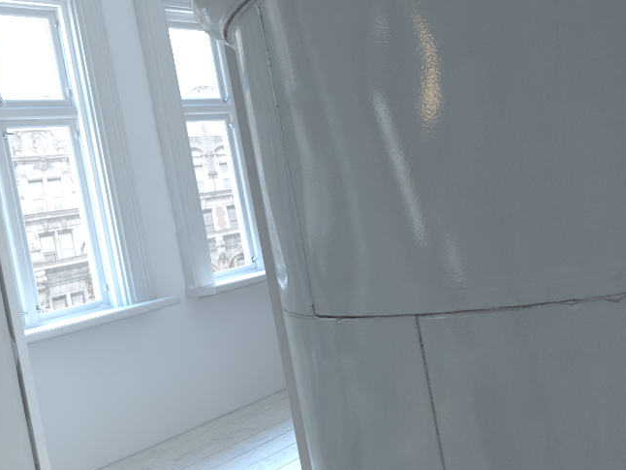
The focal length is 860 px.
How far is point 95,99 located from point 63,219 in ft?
2.10

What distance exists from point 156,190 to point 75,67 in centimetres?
79

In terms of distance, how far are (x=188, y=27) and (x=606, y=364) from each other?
4.80 m

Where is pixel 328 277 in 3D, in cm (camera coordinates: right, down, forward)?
(1, 4, 80)

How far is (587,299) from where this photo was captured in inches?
25.9

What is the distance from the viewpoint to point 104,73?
4.43 metres

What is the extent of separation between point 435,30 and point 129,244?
12.7 feet

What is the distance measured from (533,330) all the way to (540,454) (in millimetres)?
99

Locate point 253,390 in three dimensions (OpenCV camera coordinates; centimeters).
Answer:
(-36, 93, 512)

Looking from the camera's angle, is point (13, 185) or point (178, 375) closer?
point (13, 185)

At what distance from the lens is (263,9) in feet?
2.69

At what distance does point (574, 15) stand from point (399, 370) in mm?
318

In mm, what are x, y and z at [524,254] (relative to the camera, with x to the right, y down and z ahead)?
(162, 15, 669)

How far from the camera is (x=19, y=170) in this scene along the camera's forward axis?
162 inches

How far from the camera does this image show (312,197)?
2.63 ft

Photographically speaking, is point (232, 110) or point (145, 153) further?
point (232, 110)

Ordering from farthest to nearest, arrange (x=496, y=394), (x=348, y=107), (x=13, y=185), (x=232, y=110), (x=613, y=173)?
1. (x=232, y=110)
2. (x=13, y=185)
3. (x=348, y=107)
4. (x=496, y=394)
5. (x=613, y=173)

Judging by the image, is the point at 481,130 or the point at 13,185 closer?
the point at 481,130

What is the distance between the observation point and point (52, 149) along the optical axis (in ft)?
14.1

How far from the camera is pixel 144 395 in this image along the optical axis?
4.45m

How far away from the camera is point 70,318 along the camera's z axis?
13.7ft

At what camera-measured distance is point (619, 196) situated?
0.65m

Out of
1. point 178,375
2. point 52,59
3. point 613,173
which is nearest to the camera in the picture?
point 613,173
